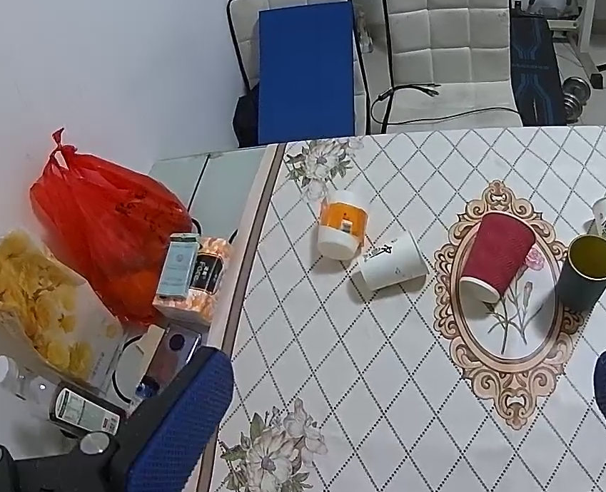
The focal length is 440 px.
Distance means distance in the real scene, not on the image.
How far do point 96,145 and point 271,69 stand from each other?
0.670m

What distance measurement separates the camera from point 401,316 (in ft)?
2.049

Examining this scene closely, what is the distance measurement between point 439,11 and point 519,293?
1.023 meters

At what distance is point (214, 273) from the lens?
0.712m

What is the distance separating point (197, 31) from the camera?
3.752 ft

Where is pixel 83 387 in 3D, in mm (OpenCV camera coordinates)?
(-390, 239, 659)

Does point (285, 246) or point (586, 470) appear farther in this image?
point (285, 246)

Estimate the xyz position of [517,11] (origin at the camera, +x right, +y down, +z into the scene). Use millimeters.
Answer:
(1118, -1307, 1951)

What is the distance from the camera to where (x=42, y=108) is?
663 mm

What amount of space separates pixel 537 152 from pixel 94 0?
0.947m

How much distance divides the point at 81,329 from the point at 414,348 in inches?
20.80

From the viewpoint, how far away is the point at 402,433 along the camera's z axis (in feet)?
1.736

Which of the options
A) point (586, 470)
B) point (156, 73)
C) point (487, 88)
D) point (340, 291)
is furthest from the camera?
point (487, 88)

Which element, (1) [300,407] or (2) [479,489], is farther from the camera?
(1) [300,407]

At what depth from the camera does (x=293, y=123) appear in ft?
4.259

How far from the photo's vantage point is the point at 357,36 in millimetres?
1333

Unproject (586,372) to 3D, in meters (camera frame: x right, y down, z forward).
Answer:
(0.373, 0.182, 0.486)

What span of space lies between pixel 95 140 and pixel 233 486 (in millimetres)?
682

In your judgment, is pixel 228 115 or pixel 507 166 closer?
pixel 507 166

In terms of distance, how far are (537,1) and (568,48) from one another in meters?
0.334

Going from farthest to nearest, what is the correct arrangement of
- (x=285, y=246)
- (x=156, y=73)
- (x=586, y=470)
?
(x=156, y=73), (x=285, y=246), (x=586, y=470)

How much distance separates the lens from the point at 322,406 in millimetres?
583

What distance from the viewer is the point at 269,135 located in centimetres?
131.9
